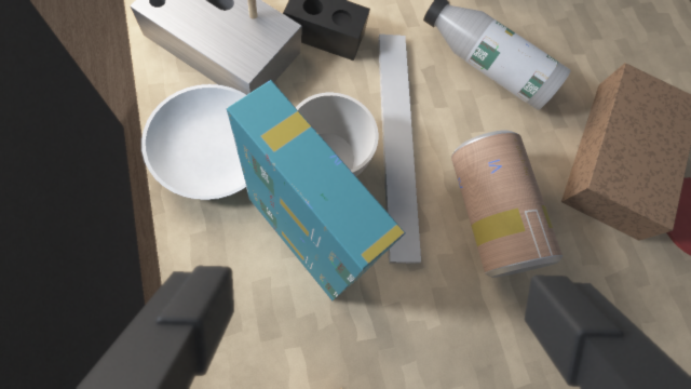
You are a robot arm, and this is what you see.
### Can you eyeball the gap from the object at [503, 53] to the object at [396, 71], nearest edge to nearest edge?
around 1 inch

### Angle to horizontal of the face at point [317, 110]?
around 82 degrees

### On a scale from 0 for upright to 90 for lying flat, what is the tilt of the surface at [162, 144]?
around 53 degrees

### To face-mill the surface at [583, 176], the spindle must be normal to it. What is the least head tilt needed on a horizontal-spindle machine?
around 0 degrees

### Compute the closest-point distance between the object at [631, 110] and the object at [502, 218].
around 2 inches

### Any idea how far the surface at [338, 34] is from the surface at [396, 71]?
around 3 inches

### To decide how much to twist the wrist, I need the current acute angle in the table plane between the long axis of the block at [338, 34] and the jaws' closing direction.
around 16 degrees

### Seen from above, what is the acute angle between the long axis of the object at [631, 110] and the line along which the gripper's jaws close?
around 65 degrees

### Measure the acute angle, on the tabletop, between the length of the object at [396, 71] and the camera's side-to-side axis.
around 89 degrees

